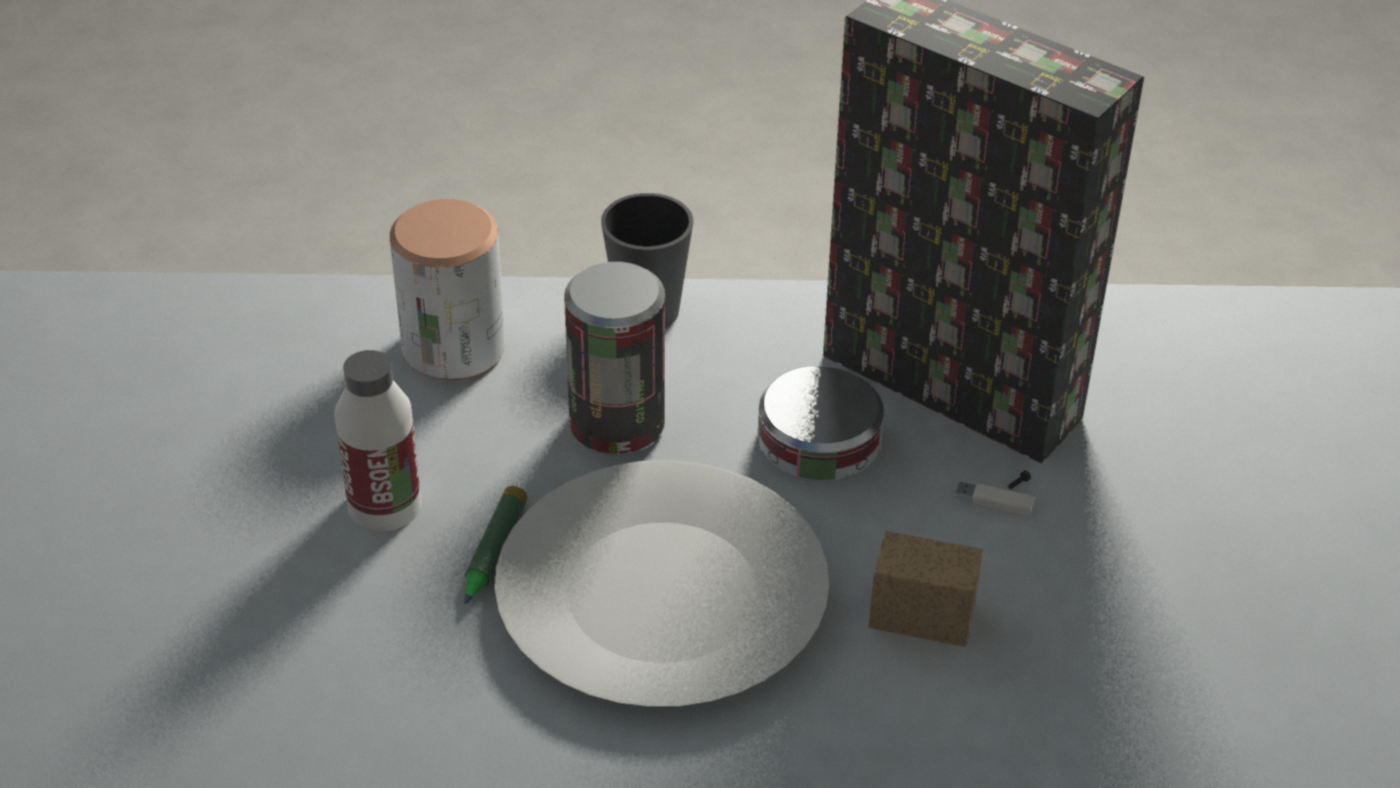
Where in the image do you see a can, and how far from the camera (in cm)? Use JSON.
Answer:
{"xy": [448, 288], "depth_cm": 144.4}

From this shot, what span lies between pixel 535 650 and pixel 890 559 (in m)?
0.225

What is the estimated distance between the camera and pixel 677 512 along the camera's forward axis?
140.0cm

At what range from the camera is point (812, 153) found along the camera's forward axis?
278.1cm

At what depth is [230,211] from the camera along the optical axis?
2.676 metres

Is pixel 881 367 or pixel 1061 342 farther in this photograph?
pixel 881 367

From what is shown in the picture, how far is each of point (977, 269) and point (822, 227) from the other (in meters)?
1.287

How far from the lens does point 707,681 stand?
4.219 feet

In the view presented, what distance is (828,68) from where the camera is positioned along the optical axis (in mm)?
2929

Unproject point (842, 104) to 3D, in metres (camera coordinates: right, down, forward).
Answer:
(0.092, -0.188, 1.379)

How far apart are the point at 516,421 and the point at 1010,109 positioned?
0.411 metres

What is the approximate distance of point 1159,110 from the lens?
112.69 inches

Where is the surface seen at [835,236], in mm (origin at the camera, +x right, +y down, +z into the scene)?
(92, -107, 1450)

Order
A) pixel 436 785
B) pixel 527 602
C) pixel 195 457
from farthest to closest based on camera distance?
pixel 195 457
pixel 527 602
pixel 436 785

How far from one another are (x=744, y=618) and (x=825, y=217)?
139.8 centimetres

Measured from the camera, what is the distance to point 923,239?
1400mm

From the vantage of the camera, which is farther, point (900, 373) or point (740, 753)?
point (900, 373)

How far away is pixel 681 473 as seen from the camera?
141.5cm
